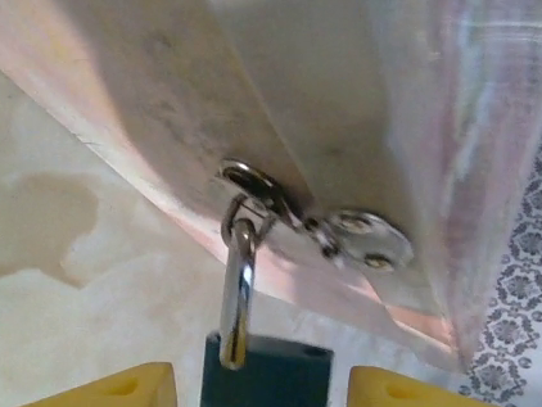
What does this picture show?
A padlock with a dark body and a shiny metal shackle hangs open from a metal hasp on a pale surface, with two yellow gripper fingers at the bottom edge.

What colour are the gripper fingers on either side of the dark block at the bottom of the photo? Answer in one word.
Yellow

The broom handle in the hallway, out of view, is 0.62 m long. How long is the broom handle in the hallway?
The broom handle is 0.62 m long.

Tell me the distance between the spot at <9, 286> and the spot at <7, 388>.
1.0 inches

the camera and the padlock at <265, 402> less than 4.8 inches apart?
yes

